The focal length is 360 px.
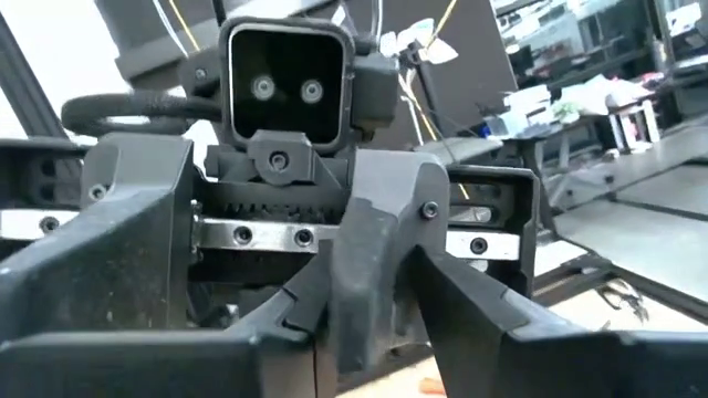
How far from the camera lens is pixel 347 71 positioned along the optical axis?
13.1 cm

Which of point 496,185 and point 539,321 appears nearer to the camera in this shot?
point 539,321

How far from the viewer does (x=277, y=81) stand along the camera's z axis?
0.440 feet

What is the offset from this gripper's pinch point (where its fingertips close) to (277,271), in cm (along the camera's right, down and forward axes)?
(-3.7, 0.6, 1.3)

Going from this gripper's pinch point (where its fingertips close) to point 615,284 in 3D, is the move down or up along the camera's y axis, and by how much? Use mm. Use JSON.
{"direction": "down", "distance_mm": 105}

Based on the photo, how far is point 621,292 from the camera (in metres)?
0.505

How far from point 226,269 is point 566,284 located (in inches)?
22.98

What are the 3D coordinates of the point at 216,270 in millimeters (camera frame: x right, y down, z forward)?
(-47, 24, 123)

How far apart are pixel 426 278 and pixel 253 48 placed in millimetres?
101

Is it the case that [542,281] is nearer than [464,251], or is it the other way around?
[464,251]

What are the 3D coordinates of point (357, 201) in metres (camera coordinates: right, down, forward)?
(0.001, 0.000, 0.100)

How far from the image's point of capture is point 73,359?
0.113 feet

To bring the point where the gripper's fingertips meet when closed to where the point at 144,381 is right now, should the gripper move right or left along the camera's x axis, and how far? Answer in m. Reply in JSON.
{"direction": "left", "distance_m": 0.032}

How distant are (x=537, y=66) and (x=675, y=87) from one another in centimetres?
126.3

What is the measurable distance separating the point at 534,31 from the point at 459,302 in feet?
12.554

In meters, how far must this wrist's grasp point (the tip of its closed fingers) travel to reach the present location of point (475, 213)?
0.045

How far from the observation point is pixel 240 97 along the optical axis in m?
0.134

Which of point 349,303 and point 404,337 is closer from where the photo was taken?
point 349,303

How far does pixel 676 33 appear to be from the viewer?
10.172ft

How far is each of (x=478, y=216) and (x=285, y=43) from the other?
0.095 meters

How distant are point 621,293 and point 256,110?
0.578 m

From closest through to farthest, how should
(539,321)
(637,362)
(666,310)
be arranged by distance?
1. (637,362)
2. (539,321)
3. (666,310)

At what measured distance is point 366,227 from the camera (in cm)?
9.1

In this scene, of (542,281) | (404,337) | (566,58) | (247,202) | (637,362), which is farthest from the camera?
(566,58)

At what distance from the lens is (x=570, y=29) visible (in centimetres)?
319.5

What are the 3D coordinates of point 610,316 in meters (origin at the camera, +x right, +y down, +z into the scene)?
(0.341, 0.155, 0.475)

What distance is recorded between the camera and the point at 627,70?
3228 millimetres
